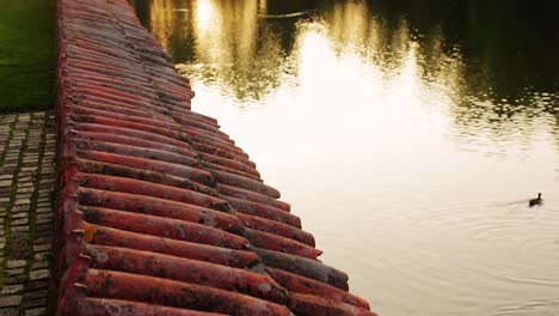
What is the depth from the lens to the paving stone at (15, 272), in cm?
577.1
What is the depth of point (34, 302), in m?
5.324
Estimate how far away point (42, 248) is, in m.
6.195
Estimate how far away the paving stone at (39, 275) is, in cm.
572.7
